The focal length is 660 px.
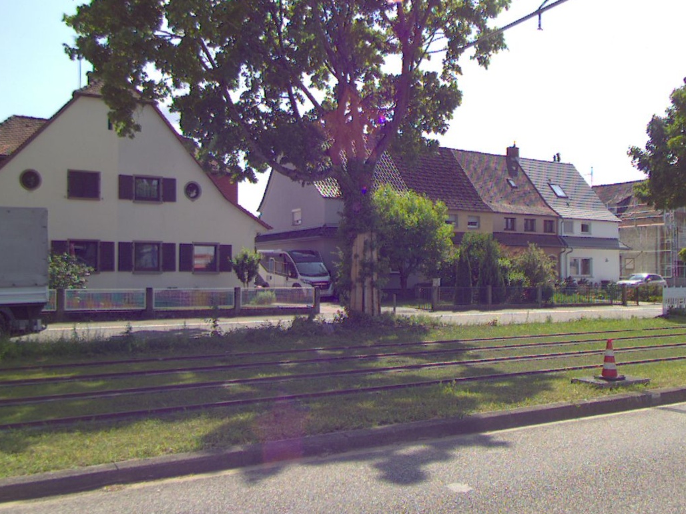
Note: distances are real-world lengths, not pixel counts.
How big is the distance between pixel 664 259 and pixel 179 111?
4741 cm

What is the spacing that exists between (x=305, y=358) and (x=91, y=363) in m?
3.55

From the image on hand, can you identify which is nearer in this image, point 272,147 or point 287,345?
point 287,345

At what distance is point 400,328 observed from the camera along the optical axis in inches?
632

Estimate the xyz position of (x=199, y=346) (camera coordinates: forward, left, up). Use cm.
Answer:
(1303, 285, -171)

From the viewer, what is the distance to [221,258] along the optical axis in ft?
98.7

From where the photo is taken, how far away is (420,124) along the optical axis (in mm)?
19168

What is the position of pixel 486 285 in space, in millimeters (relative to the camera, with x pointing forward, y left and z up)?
(30478, -6632, -1255)

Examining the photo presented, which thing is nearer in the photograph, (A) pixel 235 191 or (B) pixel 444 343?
(B) pixel 444 343

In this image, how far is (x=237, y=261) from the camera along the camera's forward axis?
1132 inches

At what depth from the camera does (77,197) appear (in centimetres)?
2697

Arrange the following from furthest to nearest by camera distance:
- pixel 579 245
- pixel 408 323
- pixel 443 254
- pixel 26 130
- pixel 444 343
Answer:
pixel 579 245 > pixel 443 254 > pixel 26 130 > pixel 408 323 > pixel 444 343

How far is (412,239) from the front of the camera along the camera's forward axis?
35.1 meters

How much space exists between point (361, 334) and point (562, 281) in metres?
26.7

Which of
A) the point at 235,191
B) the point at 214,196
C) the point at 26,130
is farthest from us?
the point at 235,191

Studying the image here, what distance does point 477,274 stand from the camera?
30.8 m

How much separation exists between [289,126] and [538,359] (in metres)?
8.27

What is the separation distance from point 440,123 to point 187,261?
14.3 meters

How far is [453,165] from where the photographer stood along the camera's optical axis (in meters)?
46.4

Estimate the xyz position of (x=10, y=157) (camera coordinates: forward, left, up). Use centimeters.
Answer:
(2574, 1300, 377)

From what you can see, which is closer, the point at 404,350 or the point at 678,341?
the point at 404,350

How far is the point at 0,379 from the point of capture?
9.21m

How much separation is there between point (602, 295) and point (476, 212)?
442 inches
